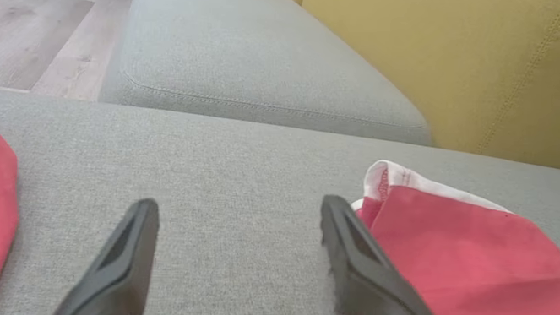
Operator: Tell me how far into the scene the yellow backrest at (499,21) sits, measured from the camera. Use a full sentence.
Robot: In this image, the depth of the yellow backrest at (499,21) is roughly 70.8 cm.
Operator: Depth-wise, which is further back, the spot at (326,138) or the spot at (68,232)? Use a full sentence.
Robot: Of the spot at (326,138) and the spot at (68,232), the camera is farther from the spot at (326,138).
Operator: Which one's further back, the spot at (6,312) or the spot at (271,1)? Use a full sentence.
Robot: Looking at the spot at (6,312) and the spot at (271,1), the one further back is the spot at (271,1).
Operator: The spot at (146,0) and the spot at (526,181): which is further from the camera? Use a full sentence.
Robot: In this photo, of the spot at (146,0) and the spot at (526,181), the more distant one is the spot at (146,0).
Operator: Find the real distance, not the image one, between the spot at (271,1) and the yellow backrest at (499,21). Use a full sentence.
Robot: The distance from the spot at (271,1) to the yellow backrest at (499,21) is 73.2 cm.
Operator: What's the z-distance of the spot at (414,207) from the camera? Use a full sentence.
Robot: The distance from the camera to the spot at (414,207) is 24.3 cm.
